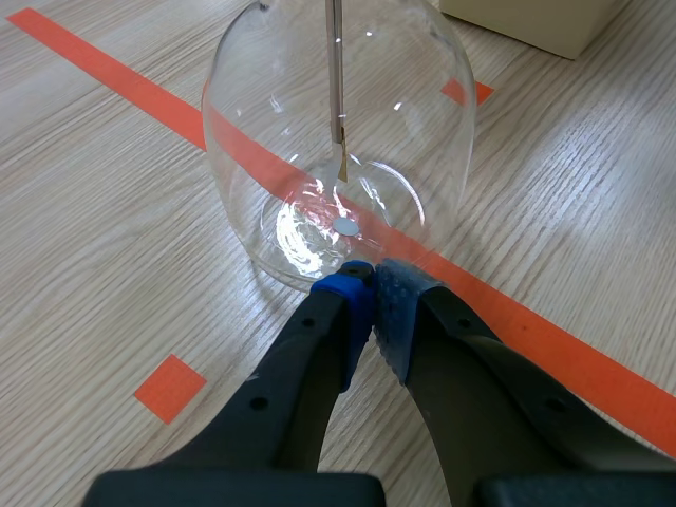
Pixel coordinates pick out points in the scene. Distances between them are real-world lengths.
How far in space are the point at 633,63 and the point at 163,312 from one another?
286 millimetres

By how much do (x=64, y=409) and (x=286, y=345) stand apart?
0.12 m

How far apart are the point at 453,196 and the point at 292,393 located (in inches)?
5.72

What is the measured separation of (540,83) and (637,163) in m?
0.07

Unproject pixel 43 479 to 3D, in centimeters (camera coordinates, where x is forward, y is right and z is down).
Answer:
(14.2, -10.3, 7.5)

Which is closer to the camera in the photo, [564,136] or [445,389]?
[445,389]

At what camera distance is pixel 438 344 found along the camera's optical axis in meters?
0.09

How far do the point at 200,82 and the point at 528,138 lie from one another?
192 mm

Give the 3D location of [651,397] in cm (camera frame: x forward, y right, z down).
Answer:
(14.3, 10.8, 4.7)

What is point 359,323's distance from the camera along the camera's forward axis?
117mm

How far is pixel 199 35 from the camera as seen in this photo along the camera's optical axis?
278mm

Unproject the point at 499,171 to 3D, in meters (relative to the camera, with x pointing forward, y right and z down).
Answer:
(0.202, 0.077, -0.044)

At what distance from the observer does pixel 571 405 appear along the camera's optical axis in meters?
0.07

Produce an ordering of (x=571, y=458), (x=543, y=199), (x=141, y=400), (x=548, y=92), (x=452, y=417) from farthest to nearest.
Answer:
1. (x=548, y=92)
2. (x=543, y=199)
3. (x=141, y=400)
4. (x=452, y=417)
5. (x=571, y=458)

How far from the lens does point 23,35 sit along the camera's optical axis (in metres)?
0.29

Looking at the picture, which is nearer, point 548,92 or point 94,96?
point 548,92

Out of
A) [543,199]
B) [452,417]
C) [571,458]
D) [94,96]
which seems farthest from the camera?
[94,96]

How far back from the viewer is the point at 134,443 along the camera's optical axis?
0.15 metres

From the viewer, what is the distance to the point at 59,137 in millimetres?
233

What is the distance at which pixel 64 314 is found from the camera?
0.572 ft

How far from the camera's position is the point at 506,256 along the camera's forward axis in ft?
0.58

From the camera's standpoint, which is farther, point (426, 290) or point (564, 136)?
point (564, 136)

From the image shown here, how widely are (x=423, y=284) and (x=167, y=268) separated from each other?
0.12 meters
